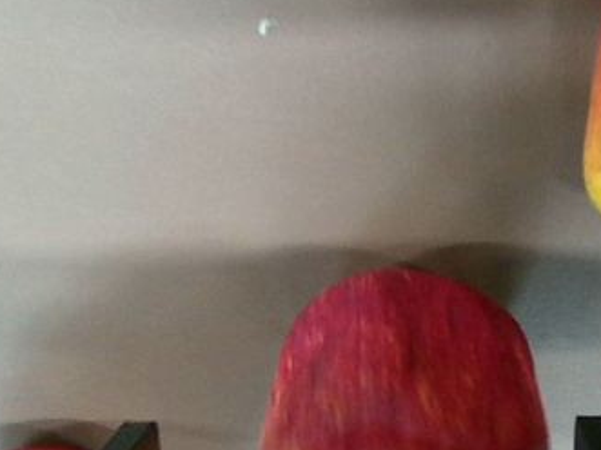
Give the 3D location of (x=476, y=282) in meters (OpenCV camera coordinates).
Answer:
(0.049, 0.016, 0.193)

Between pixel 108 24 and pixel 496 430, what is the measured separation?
0.128 meters

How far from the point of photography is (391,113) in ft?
0.562

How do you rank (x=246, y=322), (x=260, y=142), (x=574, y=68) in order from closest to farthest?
(x=574, y=68) → (x=260, y=142) → (x=246, y=322)

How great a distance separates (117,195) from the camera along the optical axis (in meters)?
0.200

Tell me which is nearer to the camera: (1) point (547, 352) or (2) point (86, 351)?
(1) point (547, 352)

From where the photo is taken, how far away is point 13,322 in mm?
234

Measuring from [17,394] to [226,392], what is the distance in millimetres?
71

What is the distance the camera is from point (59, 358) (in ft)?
0.786

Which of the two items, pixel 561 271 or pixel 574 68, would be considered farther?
pixel 561 271

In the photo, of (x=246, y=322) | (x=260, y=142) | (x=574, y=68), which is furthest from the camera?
(x=246, y=322)

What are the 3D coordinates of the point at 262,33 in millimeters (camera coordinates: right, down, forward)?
(-9, -45, 167)

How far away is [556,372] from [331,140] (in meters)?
0.099

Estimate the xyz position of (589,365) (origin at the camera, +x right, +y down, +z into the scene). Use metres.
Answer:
(0.085, 0.042, 0.202)

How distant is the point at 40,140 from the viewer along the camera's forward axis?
0.638 ft

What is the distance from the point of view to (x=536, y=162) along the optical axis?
0.558ft

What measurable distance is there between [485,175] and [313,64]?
5.2cm

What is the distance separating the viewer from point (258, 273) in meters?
0.206

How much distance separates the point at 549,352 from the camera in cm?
20.2

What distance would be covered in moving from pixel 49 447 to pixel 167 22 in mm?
163

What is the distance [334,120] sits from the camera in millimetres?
175

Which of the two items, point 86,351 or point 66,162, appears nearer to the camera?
point 66,162

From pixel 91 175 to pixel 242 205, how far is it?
0.041 metres
